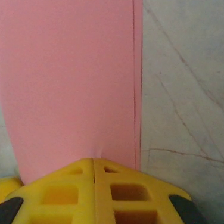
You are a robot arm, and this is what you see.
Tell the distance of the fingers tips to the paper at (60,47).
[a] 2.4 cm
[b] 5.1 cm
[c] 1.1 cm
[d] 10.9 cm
b
